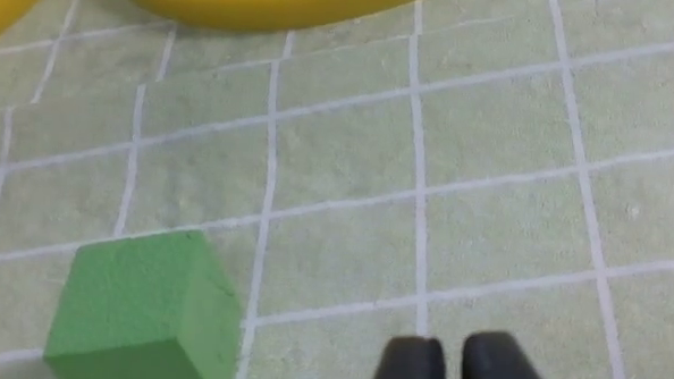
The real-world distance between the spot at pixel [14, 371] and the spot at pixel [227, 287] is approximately 6.8 cm.
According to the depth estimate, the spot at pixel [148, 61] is 39.6 cm from the camera.
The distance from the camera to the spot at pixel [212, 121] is 35.1 cm.
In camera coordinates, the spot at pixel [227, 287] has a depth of 28.2 cm.
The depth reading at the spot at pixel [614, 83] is 31.2 cm.
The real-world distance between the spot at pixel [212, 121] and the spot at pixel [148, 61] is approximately 6.0 cm.
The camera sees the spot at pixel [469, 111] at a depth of 32.3 cm.
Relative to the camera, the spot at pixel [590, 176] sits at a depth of 29.2 cm.
